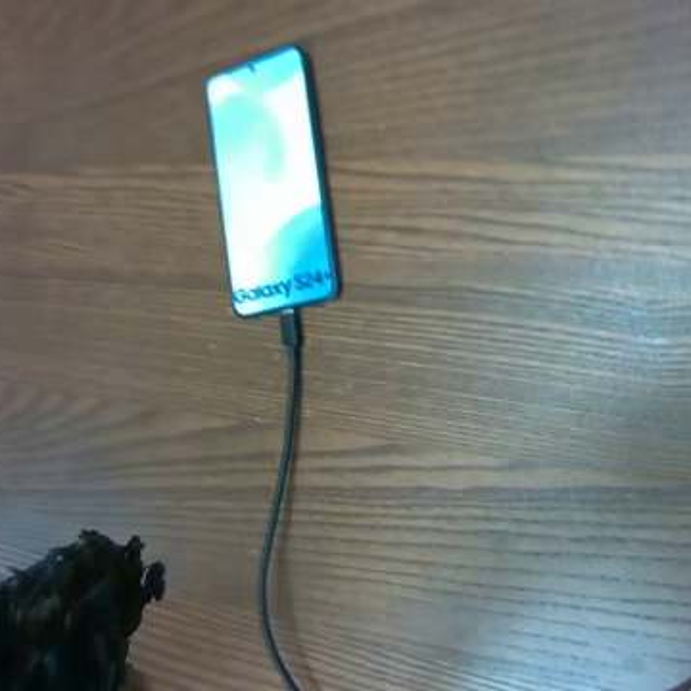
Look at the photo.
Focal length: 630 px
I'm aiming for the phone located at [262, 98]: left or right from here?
left
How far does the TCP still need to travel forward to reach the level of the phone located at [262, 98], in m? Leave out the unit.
0.342
